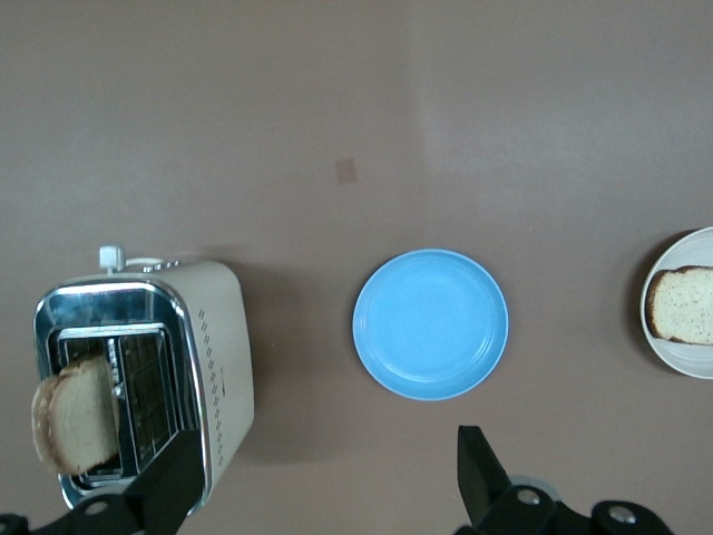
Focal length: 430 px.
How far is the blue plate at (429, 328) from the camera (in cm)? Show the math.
Physical size ~ 19.8 cm
Edge pixels: (353, 324), (507, 324)
Size in the image = 507 - 353 = 154 px
Depth = focal length * physical size / size in the image = 430 * 19.8 / 154 = 55.3 cm
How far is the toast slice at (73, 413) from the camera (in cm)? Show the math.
Physical size ~ 9.7 cm
Edge pixels: (64, 368), (85, 471)
Size in the image = sqrt((85 - 64)**2 + (471 - 368)**2) = 105 px
Depth = focal length * physical size / size in the image = 430 * 9.7 / 105 = 39.7 cm
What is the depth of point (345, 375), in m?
0.589
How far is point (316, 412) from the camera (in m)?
0.596
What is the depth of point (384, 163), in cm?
55.3
